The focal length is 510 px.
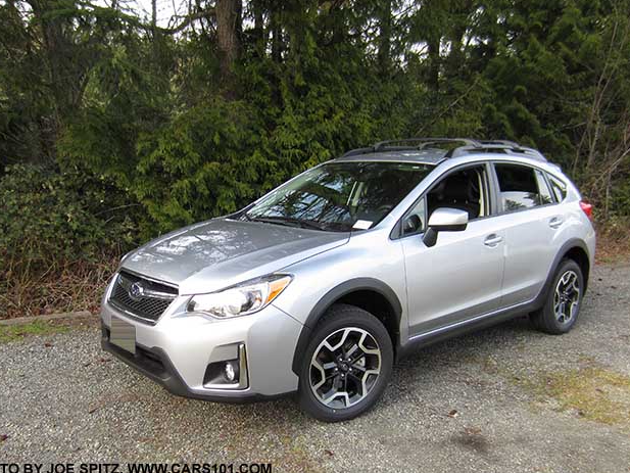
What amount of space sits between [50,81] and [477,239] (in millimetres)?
5162

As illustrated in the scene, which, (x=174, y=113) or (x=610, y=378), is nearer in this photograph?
(x=610, y=378)

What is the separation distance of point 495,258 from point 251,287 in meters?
2.06

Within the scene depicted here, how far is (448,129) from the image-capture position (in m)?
7.94

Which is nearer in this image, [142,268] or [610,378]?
[142,268]

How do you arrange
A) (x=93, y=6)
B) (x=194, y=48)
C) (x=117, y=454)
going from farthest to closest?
(x=194, y=48)
(x=93, y=6)
(x=117, y=454)

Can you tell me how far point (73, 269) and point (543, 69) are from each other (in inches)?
329

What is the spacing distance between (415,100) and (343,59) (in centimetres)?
158

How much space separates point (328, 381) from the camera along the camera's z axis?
3.14 m

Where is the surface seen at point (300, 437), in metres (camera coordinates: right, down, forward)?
(-0.08, 1.18, 3.01)

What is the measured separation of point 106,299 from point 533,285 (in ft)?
11.1

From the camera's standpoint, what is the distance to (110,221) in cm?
618

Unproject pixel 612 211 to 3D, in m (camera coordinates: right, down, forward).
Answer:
(5.76, -0.48, 9.99)

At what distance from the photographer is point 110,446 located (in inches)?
115

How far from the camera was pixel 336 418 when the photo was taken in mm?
3120

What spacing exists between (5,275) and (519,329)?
204 inches

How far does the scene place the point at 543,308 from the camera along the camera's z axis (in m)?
4.56

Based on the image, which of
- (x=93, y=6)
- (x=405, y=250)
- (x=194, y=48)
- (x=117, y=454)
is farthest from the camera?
(x=194, y=48)

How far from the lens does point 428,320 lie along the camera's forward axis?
3548 mm

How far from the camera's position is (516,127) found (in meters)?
9.91

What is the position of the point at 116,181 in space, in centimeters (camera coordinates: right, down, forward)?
(-223, -62, 575)

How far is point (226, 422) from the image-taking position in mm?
3177
